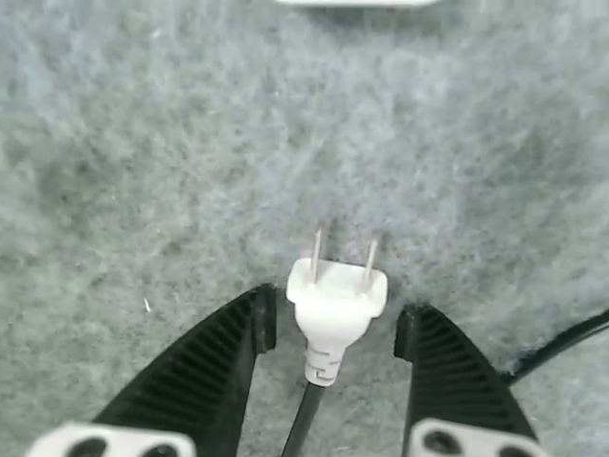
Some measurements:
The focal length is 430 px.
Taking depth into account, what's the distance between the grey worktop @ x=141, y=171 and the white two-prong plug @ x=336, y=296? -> About 5.7 centimeters apart.
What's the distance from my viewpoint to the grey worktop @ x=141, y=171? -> Close to 10.5 centimeters.
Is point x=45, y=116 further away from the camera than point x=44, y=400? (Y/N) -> N
